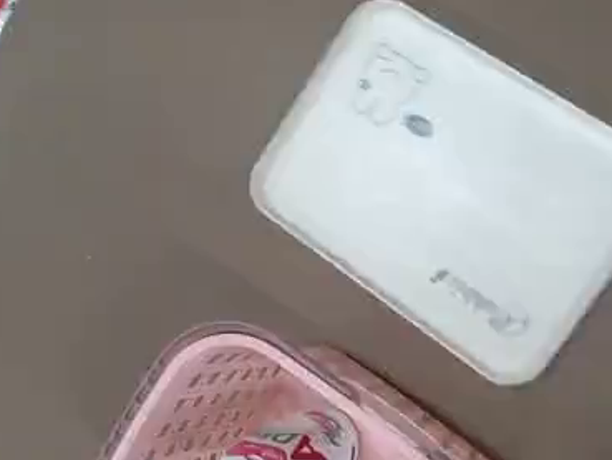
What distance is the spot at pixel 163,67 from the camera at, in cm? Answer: The camera is 65.9 centimeters from the spot at pixel 163,67.
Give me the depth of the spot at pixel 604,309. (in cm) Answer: About 48.8 centimeters from the camera.
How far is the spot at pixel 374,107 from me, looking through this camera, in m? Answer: 0.575 meters from the camera.
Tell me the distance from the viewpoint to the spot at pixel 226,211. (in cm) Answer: It's about 61.8 centimeters away.
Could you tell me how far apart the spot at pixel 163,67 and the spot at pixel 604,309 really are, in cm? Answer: Around 46.8 centimeters.
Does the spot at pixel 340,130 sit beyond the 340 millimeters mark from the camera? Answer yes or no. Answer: Yes.
